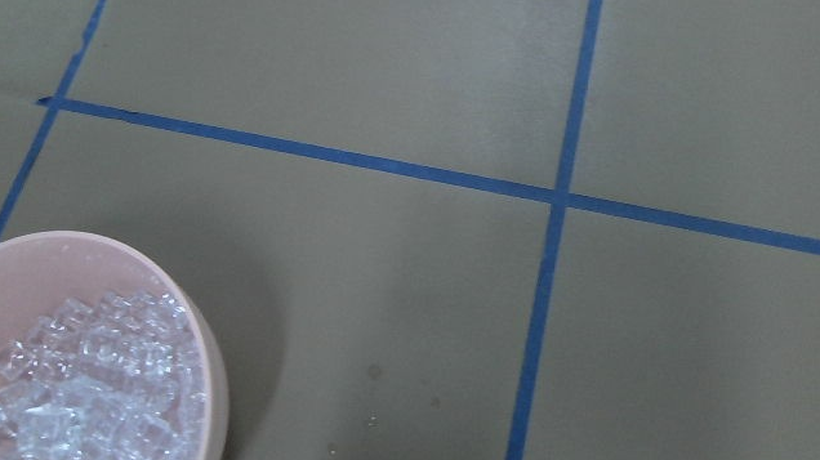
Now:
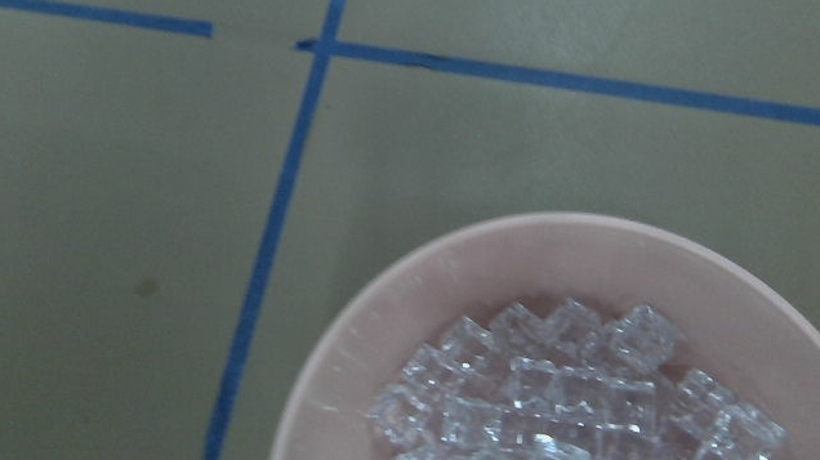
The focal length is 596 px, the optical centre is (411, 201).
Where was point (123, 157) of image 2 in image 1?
out of view
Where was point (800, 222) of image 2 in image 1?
[349, 240]
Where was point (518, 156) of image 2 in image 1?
[169, 187]
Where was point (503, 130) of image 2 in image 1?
[163, 168]
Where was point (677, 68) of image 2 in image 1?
[293, 125]
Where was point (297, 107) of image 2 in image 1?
[28, 147]
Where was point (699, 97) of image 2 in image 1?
[303, 146]
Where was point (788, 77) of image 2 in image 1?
[368, 133]
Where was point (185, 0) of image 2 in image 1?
out of view
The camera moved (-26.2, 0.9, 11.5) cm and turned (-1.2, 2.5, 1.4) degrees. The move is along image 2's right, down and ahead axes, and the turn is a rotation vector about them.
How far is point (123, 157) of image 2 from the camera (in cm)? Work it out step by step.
In image 1: out of view, so can't triangulate
Depth by eye ≈ 34.7 cm
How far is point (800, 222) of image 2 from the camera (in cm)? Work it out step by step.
In image 1: (349, 240)
Lens distortion: small
Corrected for the turn = (349, 240) rotated by (1.2, -2.5, -1.4) degrees = (323, 229)
Shift in x = 323 - 800 = -477 px
Pixels from centre = 323 - 411 = -88 px
Depth = (focal length × move right - pixels from centre × move ahead) / shift = (596 × (-26.2) - (-88) × 11.5) / (-477) = (-15615.2 - (-1012)) / (-477) = -14603.2 / (-477) = 30.6 cm
